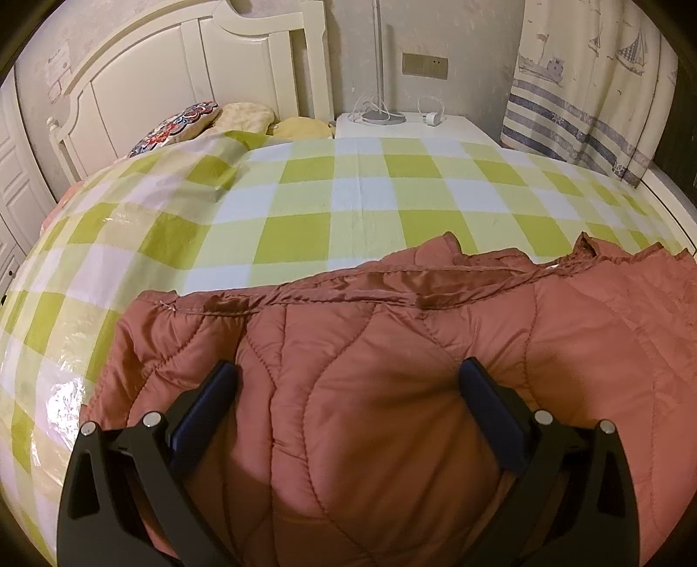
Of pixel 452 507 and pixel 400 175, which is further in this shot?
pixel 400 175

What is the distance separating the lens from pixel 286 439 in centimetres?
9.1

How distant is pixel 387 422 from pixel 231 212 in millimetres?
230

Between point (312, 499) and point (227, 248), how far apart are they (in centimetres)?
19.2

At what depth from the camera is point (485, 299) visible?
130 mm

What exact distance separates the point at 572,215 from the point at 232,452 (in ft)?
1.19

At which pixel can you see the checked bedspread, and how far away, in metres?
(305, 205), 0.233 metres

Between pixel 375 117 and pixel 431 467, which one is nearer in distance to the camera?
pixel 431 467

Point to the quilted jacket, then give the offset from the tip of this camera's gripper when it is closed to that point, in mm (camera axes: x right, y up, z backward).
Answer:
(391, 392), offset (17, -6, 29)

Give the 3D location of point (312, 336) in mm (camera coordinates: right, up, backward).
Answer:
(-16, -22, -121)

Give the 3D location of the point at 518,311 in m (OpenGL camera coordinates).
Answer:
(0.089, -0.012, -0.122)

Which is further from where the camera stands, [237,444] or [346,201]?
[346,201]

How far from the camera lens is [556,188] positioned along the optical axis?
25.4cm

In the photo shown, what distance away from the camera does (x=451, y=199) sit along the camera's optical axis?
0.23 metres

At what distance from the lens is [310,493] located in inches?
3.01

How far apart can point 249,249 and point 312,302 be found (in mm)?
98

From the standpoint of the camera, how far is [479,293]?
0.13 meters

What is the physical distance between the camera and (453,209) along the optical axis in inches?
8.72

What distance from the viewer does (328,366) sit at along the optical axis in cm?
10.9
